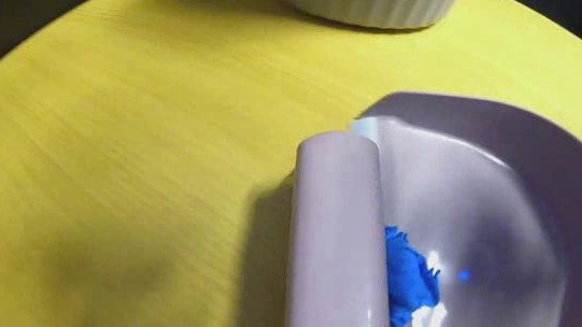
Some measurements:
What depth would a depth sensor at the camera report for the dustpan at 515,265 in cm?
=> 15.9 cm
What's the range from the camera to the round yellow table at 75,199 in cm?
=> 19.3 cm
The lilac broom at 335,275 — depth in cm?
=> 11.0 cm
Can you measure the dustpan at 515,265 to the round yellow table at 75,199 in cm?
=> 27.6 cm
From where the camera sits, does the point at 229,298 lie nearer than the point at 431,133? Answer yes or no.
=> yes
